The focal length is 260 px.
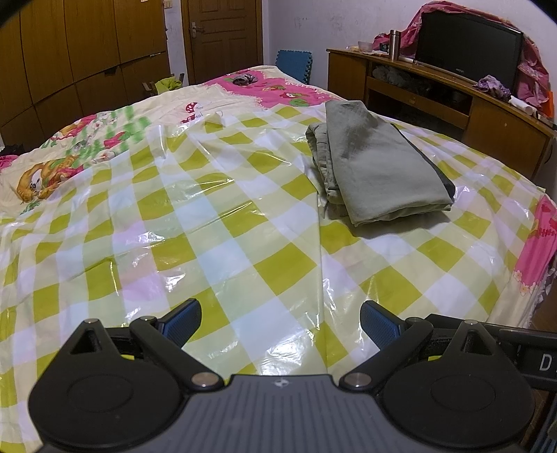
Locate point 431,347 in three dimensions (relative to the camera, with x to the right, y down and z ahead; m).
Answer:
(0.057, 0.040, 0.079)

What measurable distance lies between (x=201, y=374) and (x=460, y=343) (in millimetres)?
83

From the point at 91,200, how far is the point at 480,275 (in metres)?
0.66

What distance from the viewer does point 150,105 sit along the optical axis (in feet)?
2.66

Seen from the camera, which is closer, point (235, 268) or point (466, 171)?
point (235, 268)

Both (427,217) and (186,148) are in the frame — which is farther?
(186,148)

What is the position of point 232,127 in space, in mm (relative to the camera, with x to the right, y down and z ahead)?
(-117, -280, 586)

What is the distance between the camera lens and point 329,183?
13.67 inches

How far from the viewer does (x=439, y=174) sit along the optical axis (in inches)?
15.01

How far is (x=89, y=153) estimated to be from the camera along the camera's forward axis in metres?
0.58

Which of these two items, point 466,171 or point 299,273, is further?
point 466,171

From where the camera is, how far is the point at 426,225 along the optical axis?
0.34 meters

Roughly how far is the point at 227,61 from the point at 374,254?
2.96 m

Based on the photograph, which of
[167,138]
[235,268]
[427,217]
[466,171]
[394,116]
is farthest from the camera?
[394,116]

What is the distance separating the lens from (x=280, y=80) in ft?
3.25

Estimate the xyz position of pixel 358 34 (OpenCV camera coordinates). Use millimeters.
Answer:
(608, -1589, 1446)

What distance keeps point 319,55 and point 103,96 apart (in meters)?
1.92

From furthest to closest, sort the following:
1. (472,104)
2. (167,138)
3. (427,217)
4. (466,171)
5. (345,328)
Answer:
(472,104), (167,138), (466,171), (427,217), (345,328)

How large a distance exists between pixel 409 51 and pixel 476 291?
153.8 cm

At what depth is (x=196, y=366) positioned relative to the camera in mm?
65

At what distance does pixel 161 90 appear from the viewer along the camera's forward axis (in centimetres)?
160.1

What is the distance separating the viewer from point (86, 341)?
70 mm

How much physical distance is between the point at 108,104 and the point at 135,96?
0.24 m
